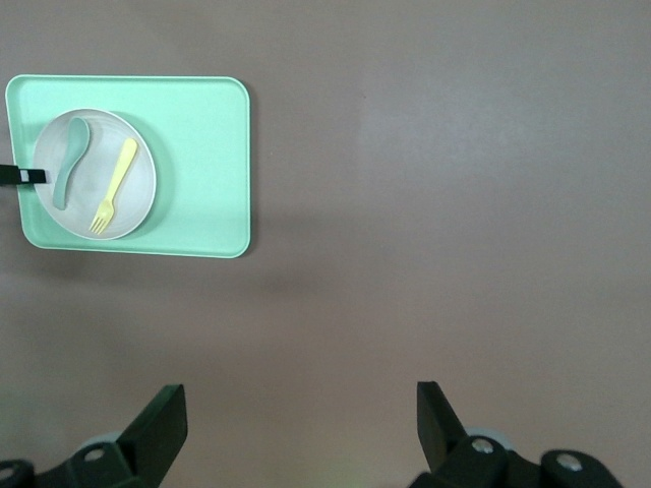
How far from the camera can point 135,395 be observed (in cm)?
68.5

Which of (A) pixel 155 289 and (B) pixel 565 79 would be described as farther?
(A) pixel 155 289

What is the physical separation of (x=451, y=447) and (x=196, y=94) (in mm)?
587

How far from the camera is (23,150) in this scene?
0.615m

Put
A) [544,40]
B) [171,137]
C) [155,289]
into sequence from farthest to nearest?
[155,289]
[171,137]
[544,40]

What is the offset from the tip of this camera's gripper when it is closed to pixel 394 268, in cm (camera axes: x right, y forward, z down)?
(11.1, 43.3, -2.5)

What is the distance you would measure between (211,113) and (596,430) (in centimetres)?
76.9

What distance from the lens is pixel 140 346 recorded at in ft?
2.183

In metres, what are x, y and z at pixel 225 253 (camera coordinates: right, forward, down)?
(-0.161, 0.617, 0.013)

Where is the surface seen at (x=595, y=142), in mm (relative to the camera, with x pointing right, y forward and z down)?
(367, 535, -141)

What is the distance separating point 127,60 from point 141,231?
256 millimetres

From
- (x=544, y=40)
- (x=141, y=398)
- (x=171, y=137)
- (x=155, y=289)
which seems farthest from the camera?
(x=141, y=398)

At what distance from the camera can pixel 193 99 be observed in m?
0.576

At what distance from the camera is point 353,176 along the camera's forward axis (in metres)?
0.577

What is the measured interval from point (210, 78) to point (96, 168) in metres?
0.230

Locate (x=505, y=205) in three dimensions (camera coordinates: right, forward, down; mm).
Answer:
(254, 563, -57)

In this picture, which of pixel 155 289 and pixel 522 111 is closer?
pixel 522 111

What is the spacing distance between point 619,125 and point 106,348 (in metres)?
0.861

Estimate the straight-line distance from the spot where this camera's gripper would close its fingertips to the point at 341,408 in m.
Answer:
0.531

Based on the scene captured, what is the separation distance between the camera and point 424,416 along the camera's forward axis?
136 millimetres

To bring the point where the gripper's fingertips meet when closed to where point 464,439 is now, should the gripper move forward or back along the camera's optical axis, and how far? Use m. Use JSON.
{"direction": "back", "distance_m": 0.056}

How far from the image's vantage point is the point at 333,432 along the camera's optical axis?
2.167 feet

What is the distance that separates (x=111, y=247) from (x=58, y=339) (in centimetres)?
20.3

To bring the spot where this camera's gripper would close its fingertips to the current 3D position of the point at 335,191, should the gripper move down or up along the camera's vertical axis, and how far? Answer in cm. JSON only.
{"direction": "up", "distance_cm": 14.0}

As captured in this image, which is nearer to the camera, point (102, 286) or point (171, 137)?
point (171, 137)

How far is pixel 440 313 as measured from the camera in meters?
0.603

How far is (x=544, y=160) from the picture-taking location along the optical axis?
0.546 m
